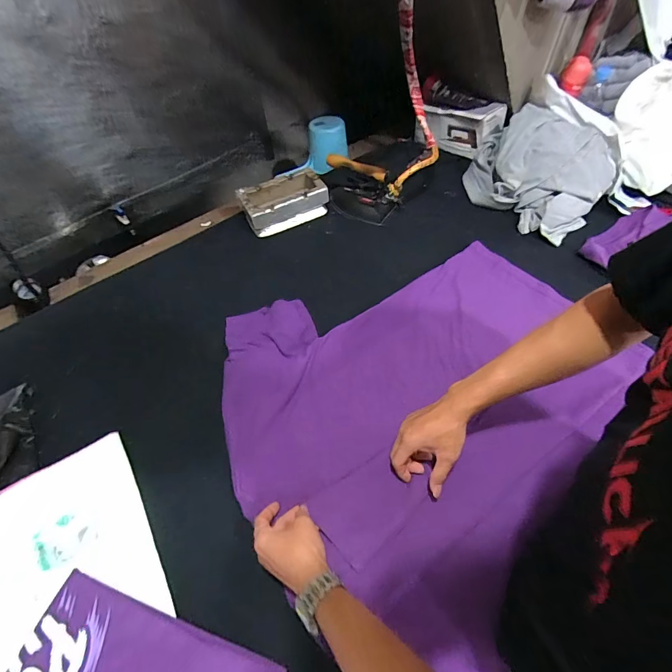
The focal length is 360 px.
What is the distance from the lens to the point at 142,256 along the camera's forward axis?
98.8cm

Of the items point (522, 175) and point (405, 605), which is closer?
point (405, 605)

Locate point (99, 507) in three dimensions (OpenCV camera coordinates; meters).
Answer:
(-0.377, 0.272, 0.570)

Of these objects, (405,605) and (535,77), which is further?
(535,77)

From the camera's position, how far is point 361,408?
26.08 inches

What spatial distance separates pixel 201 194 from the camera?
1.286 meters

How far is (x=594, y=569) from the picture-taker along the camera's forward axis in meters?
0.472

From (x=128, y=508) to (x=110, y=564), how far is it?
0.250 ft

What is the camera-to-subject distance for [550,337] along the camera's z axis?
472 millimetres

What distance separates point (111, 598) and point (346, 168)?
0.987m

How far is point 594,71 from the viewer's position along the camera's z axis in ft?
3.063

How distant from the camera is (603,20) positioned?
35.75 inches

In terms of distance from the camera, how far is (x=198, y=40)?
1035 millimetres

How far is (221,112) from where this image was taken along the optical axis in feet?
4.067

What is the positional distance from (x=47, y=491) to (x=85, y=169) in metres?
0.916

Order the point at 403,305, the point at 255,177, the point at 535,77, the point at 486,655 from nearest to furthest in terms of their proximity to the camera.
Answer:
the point at 486,655
the point at 403,305
the point at 535,77
the point at 255,177

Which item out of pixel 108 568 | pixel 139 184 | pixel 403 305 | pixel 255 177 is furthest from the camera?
pixel 255 177

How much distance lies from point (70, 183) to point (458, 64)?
3.903 ft

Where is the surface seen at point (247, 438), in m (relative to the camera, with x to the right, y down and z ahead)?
(-0.150, 0.174, 0.611)

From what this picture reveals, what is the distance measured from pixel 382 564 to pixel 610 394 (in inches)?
18.14

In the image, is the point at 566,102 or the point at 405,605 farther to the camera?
the point at 566,102

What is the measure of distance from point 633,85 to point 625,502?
3.685 ft

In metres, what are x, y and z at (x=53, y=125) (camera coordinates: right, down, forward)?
(-0.738, -0.550, 0.937)
